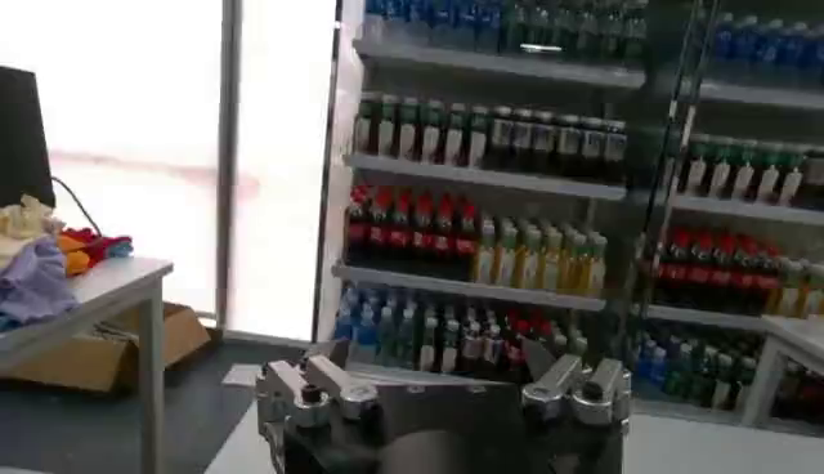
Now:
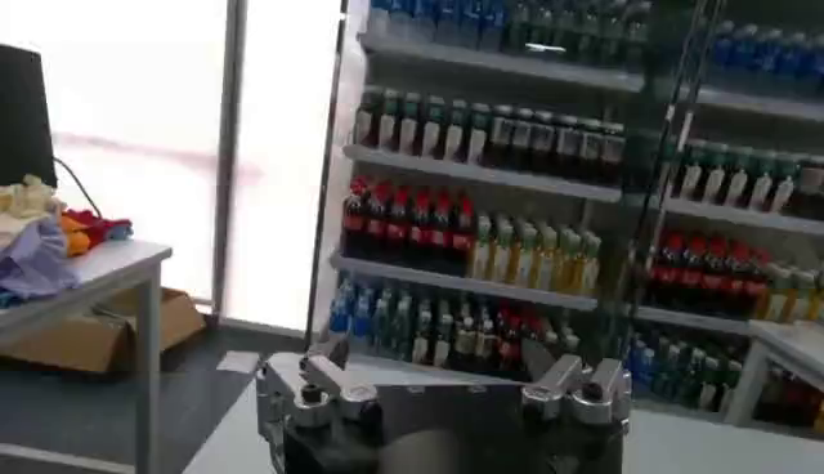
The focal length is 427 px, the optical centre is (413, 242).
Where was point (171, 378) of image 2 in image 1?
[176, 394]
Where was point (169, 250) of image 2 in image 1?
[170, 265]
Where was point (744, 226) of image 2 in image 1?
[752, 219]
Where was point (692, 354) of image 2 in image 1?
[704, 352]
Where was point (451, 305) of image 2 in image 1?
[457, 311]
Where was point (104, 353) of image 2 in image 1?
[109, 371]
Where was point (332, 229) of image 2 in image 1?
[334, 239]
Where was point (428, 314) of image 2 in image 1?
[433, 321]
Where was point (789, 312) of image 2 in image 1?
[802, 306]
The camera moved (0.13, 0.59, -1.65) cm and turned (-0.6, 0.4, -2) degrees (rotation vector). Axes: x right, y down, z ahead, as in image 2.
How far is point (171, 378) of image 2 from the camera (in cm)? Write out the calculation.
Same point in image 1: (176, 394)
Lens distortion: small
Without the rotation = (176, 394) rotated by (0.6, -0.4, 2) degrees = (168, 381)
Disparity in x = 168 - 171 = -3 px, too small to triangulate
Depth ~ 174.6 cm
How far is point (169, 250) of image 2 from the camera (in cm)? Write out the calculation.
Same point in image 1: (170, 265)
Lens distortion: small
Without the rotation = (170, 265) rotated by (0.6, -0.4, 2) degrees = (166, 252)
Disparity in x = 166 - 169 = -3 px, too small to triangulate
Depth ~ 104.9 cm
